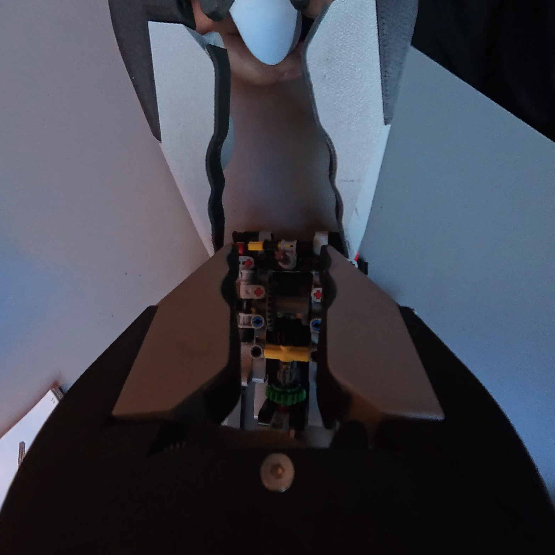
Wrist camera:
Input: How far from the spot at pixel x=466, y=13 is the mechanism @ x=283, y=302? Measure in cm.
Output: 30.0 centimeters
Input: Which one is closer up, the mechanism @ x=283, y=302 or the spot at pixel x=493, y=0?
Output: the mechanism @ x=283, y=302
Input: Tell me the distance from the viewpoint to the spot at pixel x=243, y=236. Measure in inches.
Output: 6.3 inches
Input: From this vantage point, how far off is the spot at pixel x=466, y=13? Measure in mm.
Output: 239 millimeters
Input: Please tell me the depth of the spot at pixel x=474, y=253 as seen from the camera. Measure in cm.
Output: 16.2 centimeters
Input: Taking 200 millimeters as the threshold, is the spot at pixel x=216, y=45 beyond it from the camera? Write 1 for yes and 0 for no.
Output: 0
